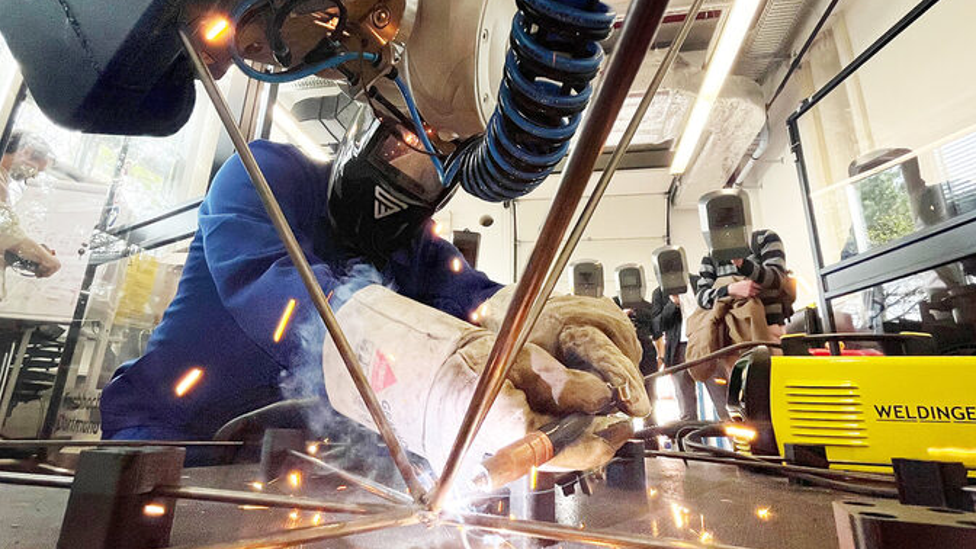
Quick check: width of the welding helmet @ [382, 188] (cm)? About 22.1 centimetres
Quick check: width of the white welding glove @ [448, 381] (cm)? About 14.6 centimetres
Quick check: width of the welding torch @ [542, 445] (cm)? About 2.9 centimetres
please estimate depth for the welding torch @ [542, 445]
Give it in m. About 0.507 metres
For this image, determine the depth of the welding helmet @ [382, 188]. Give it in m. About 0.867 metres
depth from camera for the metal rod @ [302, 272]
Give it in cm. About 44.9 centimetres
